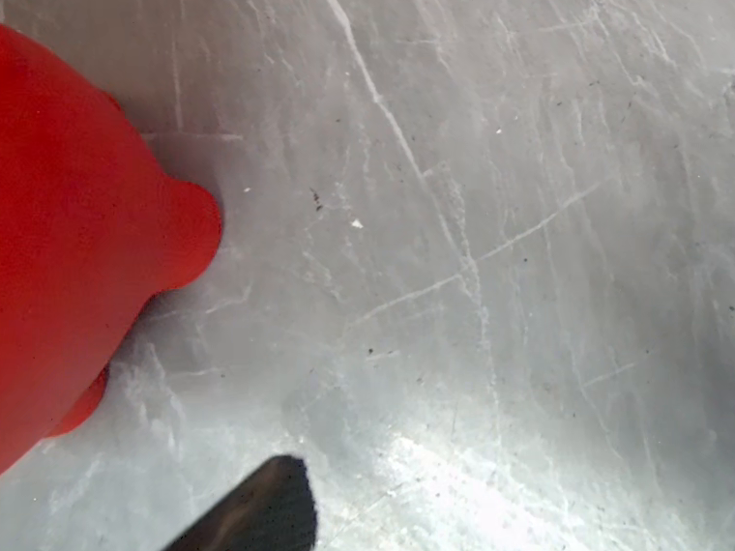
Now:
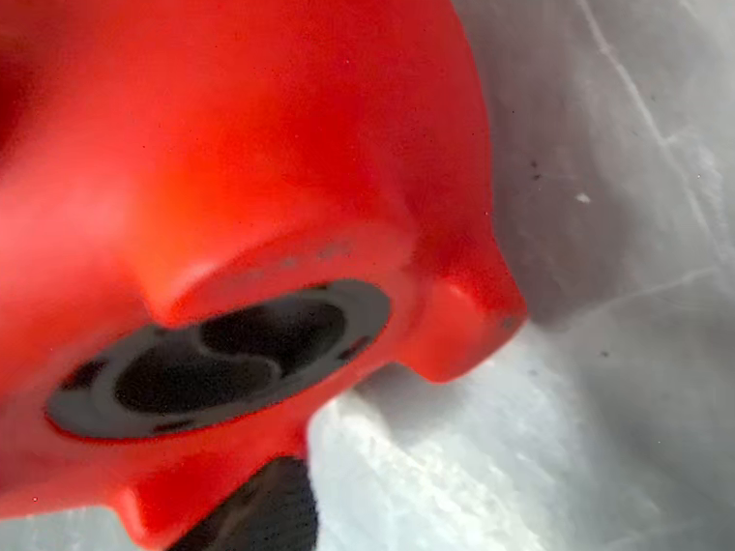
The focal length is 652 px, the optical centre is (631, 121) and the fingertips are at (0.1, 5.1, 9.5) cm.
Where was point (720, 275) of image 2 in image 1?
[462, 281]
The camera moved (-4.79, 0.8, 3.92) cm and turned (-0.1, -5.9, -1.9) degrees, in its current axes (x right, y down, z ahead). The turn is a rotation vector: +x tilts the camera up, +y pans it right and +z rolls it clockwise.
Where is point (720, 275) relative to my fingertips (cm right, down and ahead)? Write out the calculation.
Same point in image 1: (462, 281)
Lens distortion: small
Without the rotation = (462, 281) rotated by (0.1, 5.9, 1.9) degrees = (527, 272)
Shift in x = 527 - 720 = -193 px
Pixels from centre = 527 - 631 = -104 px
Depth = (focal length * move right - pixels from centre * move ahead) / shift = (652 * (-4.79) - (-104) * 3.92) / (-193) = (-3123.08 - (-407.68)) / (-193) = -2715.4 / (-193) = 14.1 cm
Right of the camera ≈ 1.9 cm
Down from the camera ≈ 3.1 cm
Offset = (right, down, depth) - fingertips = (1.9, 3.1, 14.1) - (0.1, 5.1, 9.5) = (1.8, -2.0, 4.6) cm
Between the fingers? no
